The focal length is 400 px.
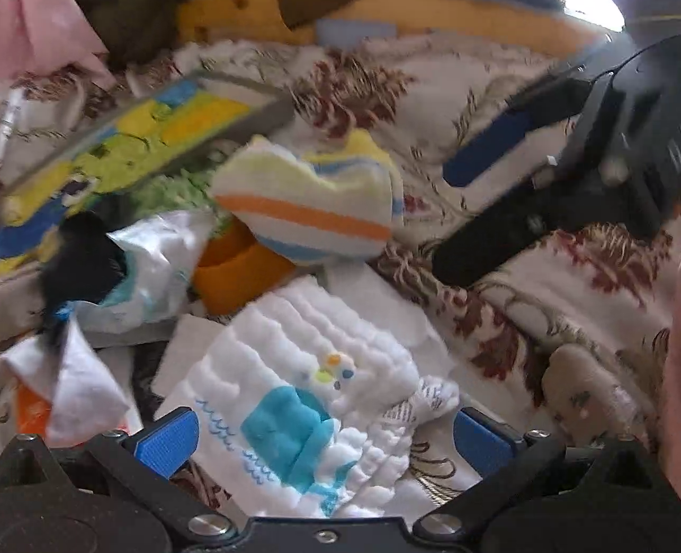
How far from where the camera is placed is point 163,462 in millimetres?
99

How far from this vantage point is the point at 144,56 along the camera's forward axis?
640 millimetres

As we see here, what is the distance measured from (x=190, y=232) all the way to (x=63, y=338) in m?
0.10

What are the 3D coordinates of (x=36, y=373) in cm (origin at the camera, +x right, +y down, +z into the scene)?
(-16.0, 4.7, 15.8)

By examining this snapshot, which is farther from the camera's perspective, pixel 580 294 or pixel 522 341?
pixel 580 294

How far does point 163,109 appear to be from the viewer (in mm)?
502

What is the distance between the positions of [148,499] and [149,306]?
149 millimetres

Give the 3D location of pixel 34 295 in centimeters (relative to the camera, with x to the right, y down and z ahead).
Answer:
(-20.8, 0.7, 21.0)

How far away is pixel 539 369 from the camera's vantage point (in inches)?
8.72

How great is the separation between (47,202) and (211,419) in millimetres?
418

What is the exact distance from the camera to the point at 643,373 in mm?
216

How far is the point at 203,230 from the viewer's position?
0.716 feet

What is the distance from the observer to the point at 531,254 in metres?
0.29

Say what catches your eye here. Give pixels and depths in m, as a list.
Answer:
- white cloth (305, 417): 0.178 m
- hat (311, 205): 0.224 m
- cream bedspread (533, 295): 0.237 m

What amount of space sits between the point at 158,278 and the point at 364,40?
491mm

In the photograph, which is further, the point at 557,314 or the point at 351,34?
the point at 351,34

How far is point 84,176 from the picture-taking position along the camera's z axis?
0.42m

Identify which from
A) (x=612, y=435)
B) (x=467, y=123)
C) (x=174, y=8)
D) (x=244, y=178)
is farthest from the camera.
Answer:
(x=174, y=8)
